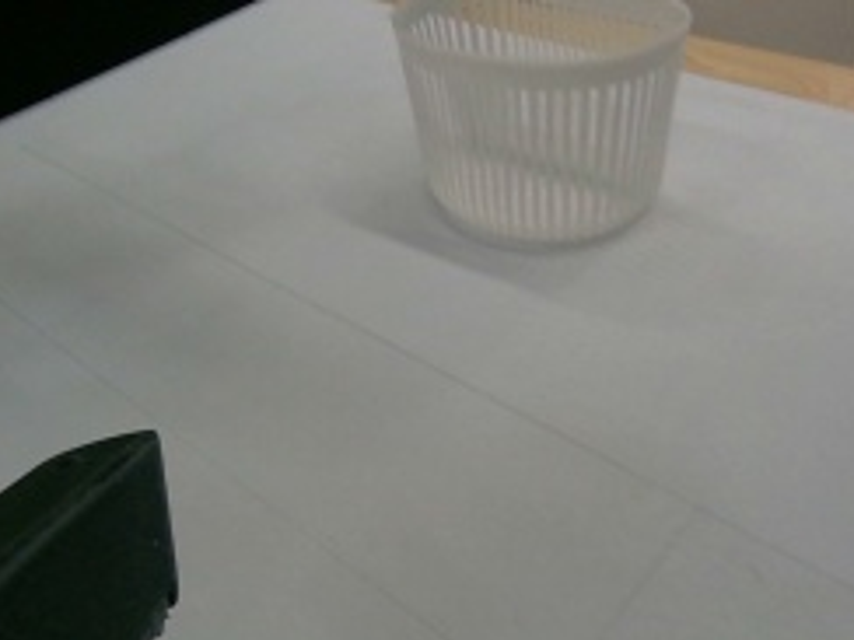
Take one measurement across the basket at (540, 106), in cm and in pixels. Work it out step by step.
Real size ≈ 12.1 cm
Edges: (414, 125), (670, 125)
Size in pixels = 670 - 414 = 256 px
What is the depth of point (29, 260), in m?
0.415
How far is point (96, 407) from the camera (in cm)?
33.4
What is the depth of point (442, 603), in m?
0.255
